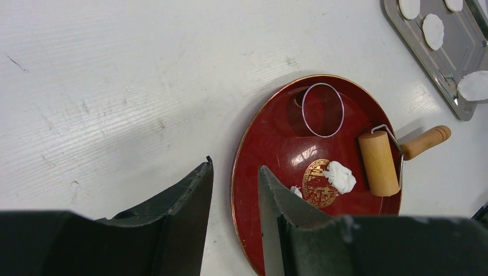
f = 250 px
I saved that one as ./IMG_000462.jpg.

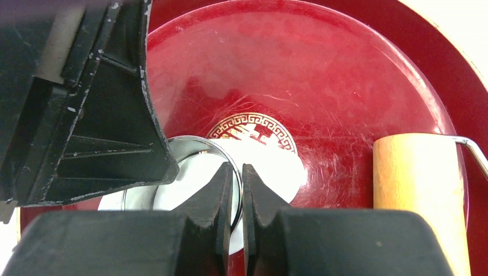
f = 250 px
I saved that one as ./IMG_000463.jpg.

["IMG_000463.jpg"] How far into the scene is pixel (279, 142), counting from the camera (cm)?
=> 17.6cm
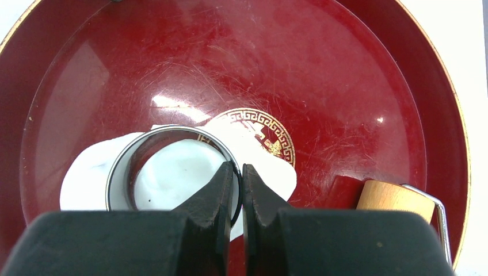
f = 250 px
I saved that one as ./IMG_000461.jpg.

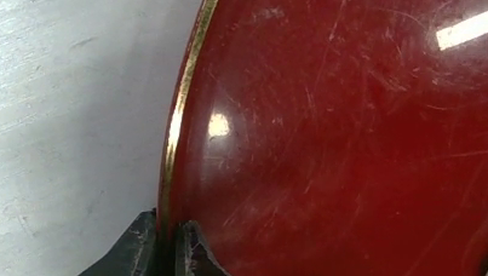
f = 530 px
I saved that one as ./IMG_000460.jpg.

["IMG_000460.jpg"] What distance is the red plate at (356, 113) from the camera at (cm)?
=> 15.6cm
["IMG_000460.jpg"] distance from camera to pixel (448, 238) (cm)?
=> 18.0cm
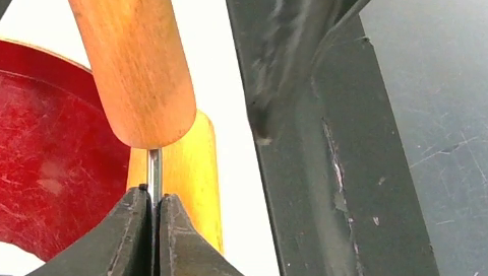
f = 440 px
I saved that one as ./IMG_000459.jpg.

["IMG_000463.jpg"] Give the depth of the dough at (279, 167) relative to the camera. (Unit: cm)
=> 17.0cm
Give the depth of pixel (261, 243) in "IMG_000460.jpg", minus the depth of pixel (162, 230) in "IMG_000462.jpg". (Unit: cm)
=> 9.5cm
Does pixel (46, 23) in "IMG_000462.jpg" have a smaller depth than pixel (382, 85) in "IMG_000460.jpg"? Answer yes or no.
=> No
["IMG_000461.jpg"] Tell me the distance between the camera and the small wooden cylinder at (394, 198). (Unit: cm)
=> 14.8cm
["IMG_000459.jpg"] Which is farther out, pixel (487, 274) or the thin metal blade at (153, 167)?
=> Pixel (487, 274)
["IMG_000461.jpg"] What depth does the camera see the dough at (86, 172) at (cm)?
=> 15.5cm
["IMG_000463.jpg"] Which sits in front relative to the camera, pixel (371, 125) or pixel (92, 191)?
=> Pixel (92, 191)
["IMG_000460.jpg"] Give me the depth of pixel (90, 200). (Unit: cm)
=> 14.3cm
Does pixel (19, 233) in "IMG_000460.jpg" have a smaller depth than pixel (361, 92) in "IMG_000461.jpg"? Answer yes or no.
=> Yes
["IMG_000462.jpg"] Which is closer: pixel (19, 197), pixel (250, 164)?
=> Pixel (19, 197)
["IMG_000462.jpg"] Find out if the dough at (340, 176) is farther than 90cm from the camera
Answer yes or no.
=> No
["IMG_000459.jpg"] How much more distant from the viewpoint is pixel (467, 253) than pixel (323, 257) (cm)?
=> 5.9cm
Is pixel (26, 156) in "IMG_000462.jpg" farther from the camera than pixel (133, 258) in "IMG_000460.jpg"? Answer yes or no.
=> Yes
